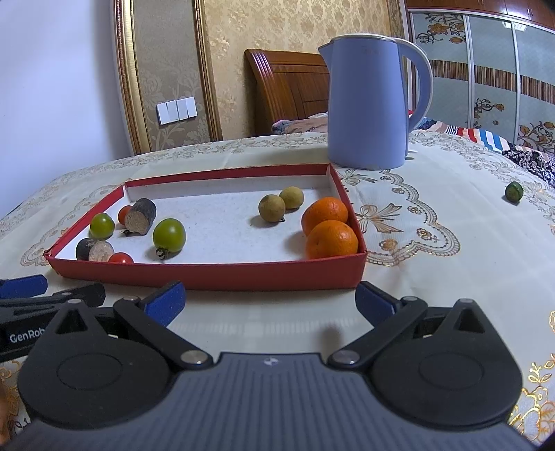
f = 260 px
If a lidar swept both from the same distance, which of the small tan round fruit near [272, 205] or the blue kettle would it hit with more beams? the blue kettle
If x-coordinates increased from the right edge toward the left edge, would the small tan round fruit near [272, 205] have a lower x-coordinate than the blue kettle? no
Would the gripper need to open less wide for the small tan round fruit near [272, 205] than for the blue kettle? yes
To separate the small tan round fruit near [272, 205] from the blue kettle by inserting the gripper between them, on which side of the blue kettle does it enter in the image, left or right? left
